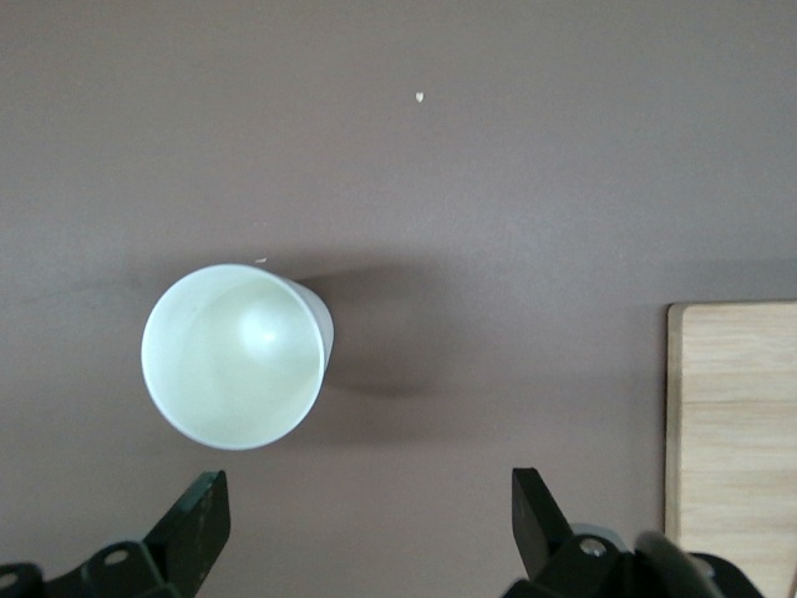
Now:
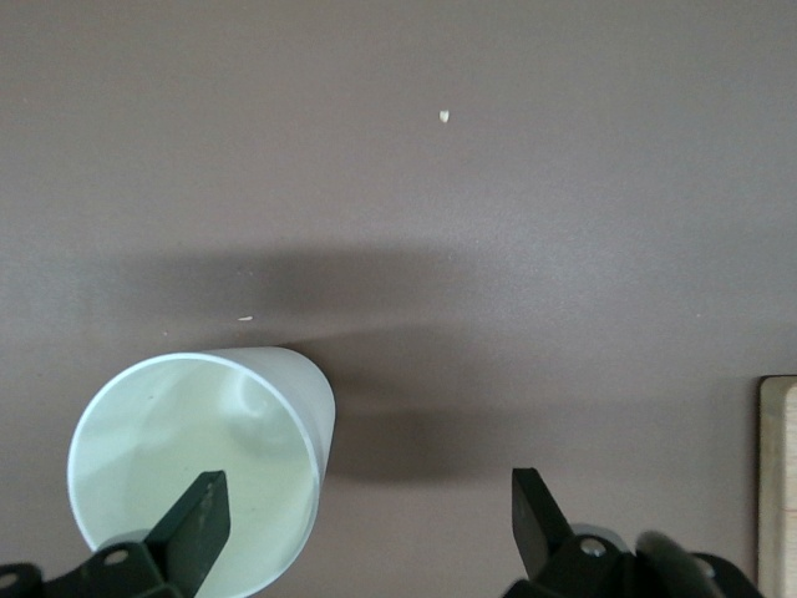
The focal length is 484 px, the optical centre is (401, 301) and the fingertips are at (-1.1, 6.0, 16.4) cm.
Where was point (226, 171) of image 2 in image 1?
[244, 142]
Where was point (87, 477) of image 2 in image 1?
[155, 368]
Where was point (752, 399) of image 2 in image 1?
[662, 320]
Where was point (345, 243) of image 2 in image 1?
[341, 199]
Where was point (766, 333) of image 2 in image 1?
[672, 268]
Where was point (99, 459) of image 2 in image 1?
[161, 358]
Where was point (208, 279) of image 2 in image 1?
[230, 227]
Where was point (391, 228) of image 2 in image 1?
[378, 187]
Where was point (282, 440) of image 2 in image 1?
[290, 356]
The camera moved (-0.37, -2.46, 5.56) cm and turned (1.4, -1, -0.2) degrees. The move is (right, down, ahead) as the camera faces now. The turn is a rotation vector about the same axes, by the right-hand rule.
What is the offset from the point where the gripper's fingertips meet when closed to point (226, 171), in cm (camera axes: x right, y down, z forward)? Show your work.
Same point in image 1: (244, 142)
Lens distortion: small
Corrected for the turn = (244, 142) rotated by (-1.4, 1, 0.2) degrees = (255, 155)
Parallax in x = 255 − 226 = 29 px
Pixels from centre = 255 − 401 = -146 px
Depth = (focal length × move right − pixels from centre × move ahead) ÷ parallax = (484 × (-0.37) − (-146) × 5.56) ÷ 29 = (-179.08 − (-811.76)) ÷ 29 = 632.68 ÷ 29 = 21.8 cm
Right of the camera = (x − centre x) × depth ÷ focal length = (226 − 401) × 21.8 ÷ 484 = -7.9 cm
Down from the camera = (y − centre y) × depth ÷ focal length = (171 − 301) × 21.8 ÷ 484 = -5.9 cm
Offset = (right, down, depth) − fingertips = (-7.9, -5.9, 21.8) − (-1.1, 6.0, 16.4) = (-6.8, -11.9, 5.4) cm
Is that point where the fingertips would close? no
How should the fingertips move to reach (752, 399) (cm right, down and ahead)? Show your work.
Same point in image 1: (662, 320)
Lens distortion: small
Corrected for the turn = (662, 320) rotated by (-1.4, 1, 0.2) degrees = (673, 333)
Parallax in x = 673 − 752 = -79 px
Pixels from centre = 673 − 401 = 272 px
Depth = (focal length × move right − pixels from centre × move ahead) ÷ parallax = (484 × (-0.37) − 272 × 5.56) ÷ (-79) = (-179.08 − 1512.32) ÷ (-79) = -1691.4 ÷ (-79) = 21.4 cm
Right of the camera ≈ 15.8 cm
Down from the camera ≈ 4.4 cm
Offset = (right, down, depth) − fingertips = (15.8, 4.4, 21.4) − (-1.1, 6.0, 16.4) = (16.9, -1.6, 5.0) cm
Is that point where the fingertips would close? no
